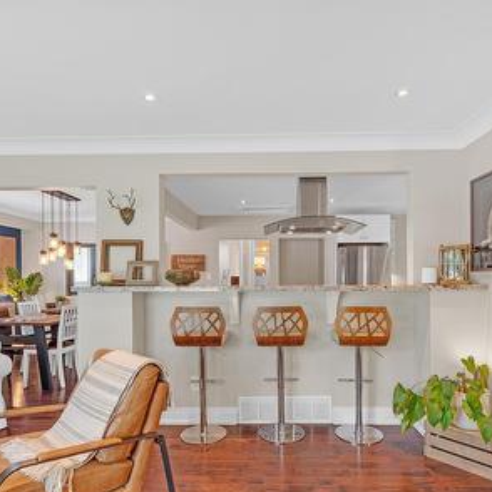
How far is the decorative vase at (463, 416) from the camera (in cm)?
277.9
